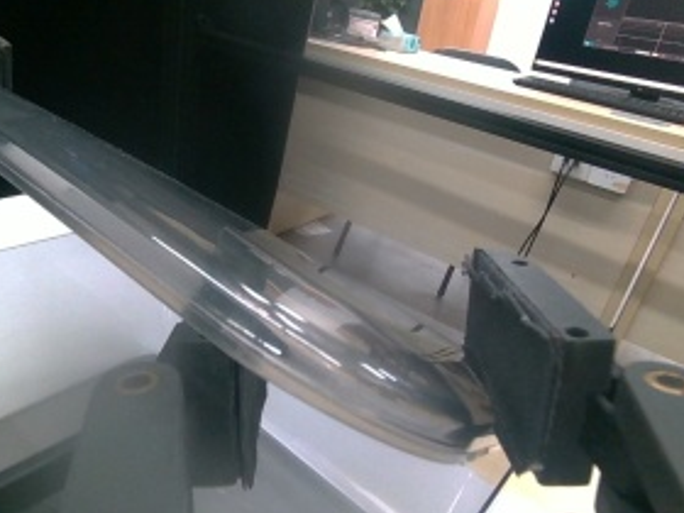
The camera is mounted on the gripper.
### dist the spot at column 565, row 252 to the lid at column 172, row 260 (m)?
1.38 meters.

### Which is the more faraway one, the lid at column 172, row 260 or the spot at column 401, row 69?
The spot at column 401, row 69.

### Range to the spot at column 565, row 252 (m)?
1.34 meters.

